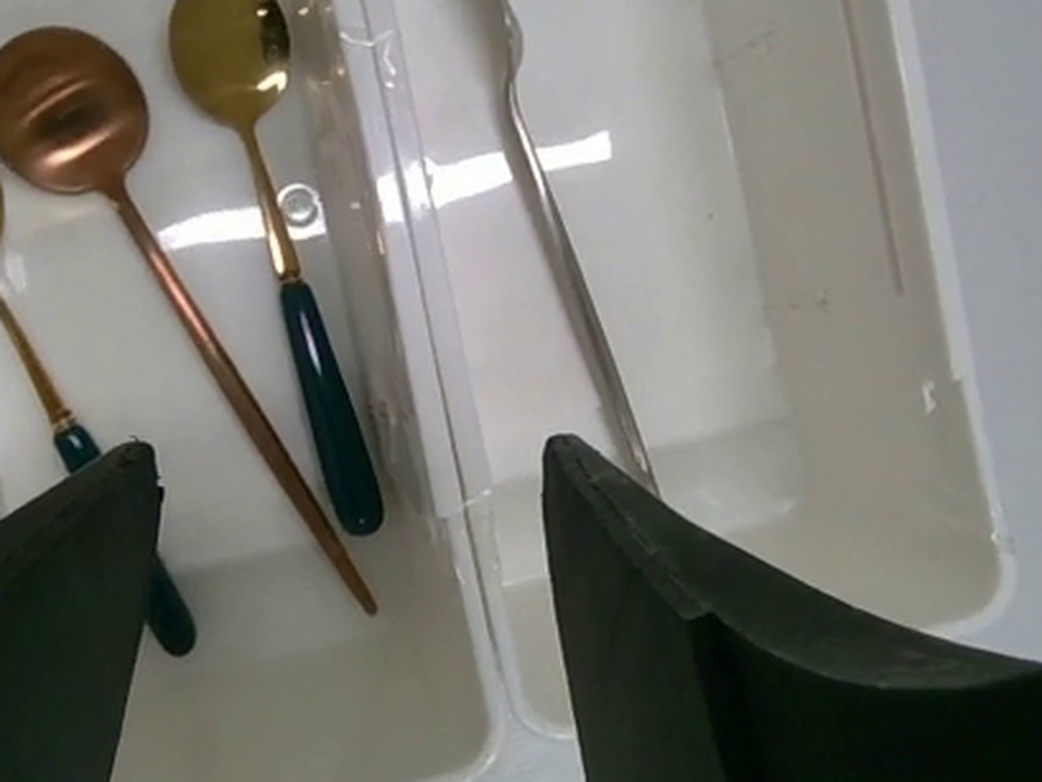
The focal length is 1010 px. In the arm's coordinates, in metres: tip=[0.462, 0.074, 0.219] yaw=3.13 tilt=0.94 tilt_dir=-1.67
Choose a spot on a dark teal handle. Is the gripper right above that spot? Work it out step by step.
Dark teal handle: at (342, 452)
Where the gripper would land: (308, 423)
Offset right in the picture ≈ 0.011 m
Offset up in the picture ≈ -0.009 m
Picture right, in the arm's axes = (cos(yaw), sin(yaw)) = (cos(3.13), sin(3.13)) = (-1.000, 0.012)
Picture up, in the arm's axes = (-sin(yaw), cos(yaw)) = (-0.012, -1.000)
Move = offset right × picture right + offset up × picture up = 0.011 × (-1.000, 0.012) + (-0.009) × (-0.012, -1.000) = (-0.011, 0.009) m
Target = tip + move = (0.462, 0.074) + (-0.011, 0.009) = (0.451, 0.083) m
Length of the move = √((-0.011)² + 0.009²) = 0.014 m
Lined up (within 0.02 m)? 0.014 < 0.02, so yes
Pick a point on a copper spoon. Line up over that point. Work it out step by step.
Copper spoon: at (59, 95)
Where the gripper would land: (308, 423)
Offset right in the picture ≈ -0.074 m
Offset up in the picture ≈ 0.100 m
Picture right, in the arm's axes = (cos(yaw), sin(yaw)) = (cos(3.13), sin(3.13)) = (-1.000, 0.012)
Picture up, in the arm's axes = (-sin(yaw), cos(yaw)) = (-0.012, -1.000)
Move = offset right × picture right + offset up × picture up = -0.074 × (-1.000, 0.012) + 0.100 × (-0.012, -1.000) = (0.073, -0.101) m
Target = tip + move = (0.462, 0.074) + (0.073, -0.101) = (0.535, -0.027) m
Length of the move = √(0.073² + (-0.101)²) = 0.125 m
Already lined up (within 0.02 m)? 0.125 ≥ 0.02, so no
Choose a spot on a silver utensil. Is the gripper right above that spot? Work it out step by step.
Silver utensil: at (559, 245)
Where the gripper would land: (308, 423)
Offset right in the picture ≈ 0.085 m
Offset up in the picture ≈ 0.059 m
Picture right, in the arm's axes = (cos(yaw), sin(yaw)) = (cos(3.13), sin(3.13)) = (-1.000, 0.012)
Picture up, in the arm's axes = (-sin(yaw), cos(yaw)) = (-0.012, -1.000)
Move = offset right × picture right + offset up × picture up = 0.085 × (-1.000, 0.012) + 0.059 × (-0.012, -1.000) = (-0.086, -0.058) m
Target = tip + move = (0.462, 0.074) + (-0.086, -0.058) = (0.376, 0.016) m
Length of the move = √((-0.086)² + (-0.058)²) = 0.104 m
Lined up (within 0.02 m)? 0.104 ≥ 0.02, so no
